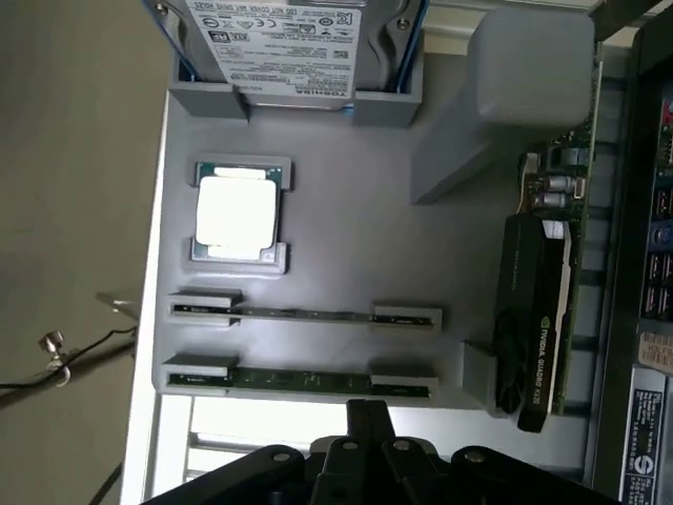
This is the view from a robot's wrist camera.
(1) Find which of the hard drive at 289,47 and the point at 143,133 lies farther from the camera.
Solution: The point at 143,133
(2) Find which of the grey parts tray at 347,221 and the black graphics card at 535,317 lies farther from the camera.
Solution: The grey parts tray
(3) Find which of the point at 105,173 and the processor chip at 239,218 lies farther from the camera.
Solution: The point at 105,173
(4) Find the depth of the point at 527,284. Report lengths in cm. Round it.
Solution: About 17 cm
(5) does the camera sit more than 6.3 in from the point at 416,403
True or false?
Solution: True
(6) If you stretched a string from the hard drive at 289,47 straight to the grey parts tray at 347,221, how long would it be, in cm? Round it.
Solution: About 10 cm
